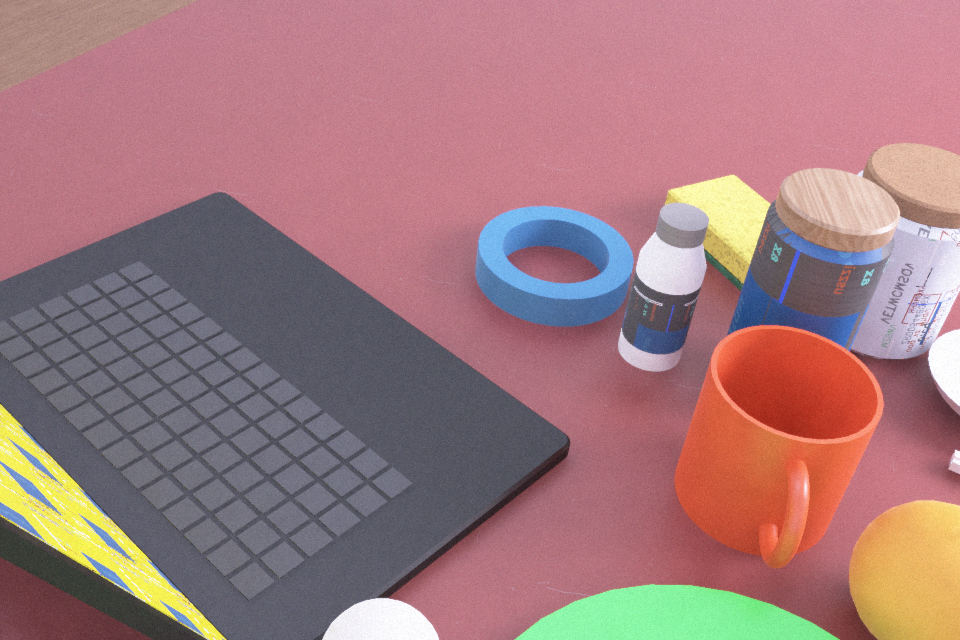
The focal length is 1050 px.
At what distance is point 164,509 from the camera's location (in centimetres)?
55.0

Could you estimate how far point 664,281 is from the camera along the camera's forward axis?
64.2cm

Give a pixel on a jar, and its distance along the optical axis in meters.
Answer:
(819, 255), 0.583 meters

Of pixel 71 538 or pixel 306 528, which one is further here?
pixel 306 528

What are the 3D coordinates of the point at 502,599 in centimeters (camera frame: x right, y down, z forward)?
(1.2, 14.4, 54.1)

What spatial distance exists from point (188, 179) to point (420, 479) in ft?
1.163

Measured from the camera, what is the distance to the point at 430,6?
1.095m

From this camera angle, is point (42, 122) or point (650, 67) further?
point (650, 67)

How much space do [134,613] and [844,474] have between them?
0.358 metres

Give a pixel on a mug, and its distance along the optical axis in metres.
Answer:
(764, 462), 0.537 metres

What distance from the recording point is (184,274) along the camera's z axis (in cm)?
70.0

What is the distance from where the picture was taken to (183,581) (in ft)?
1.696

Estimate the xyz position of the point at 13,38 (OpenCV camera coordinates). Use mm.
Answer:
(-1298, -783, 2926)

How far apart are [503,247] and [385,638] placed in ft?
1.182

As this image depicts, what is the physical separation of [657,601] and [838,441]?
0.121m

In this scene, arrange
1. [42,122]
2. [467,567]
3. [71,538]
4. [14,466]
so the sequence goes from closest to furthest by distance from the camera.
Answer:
[71,538]
[14,466]
[467,567]
[42,122]

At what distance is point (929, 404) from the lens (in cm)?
69.0

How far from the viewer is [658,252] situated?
640mm

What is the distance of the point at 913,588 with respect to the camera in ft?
1.628
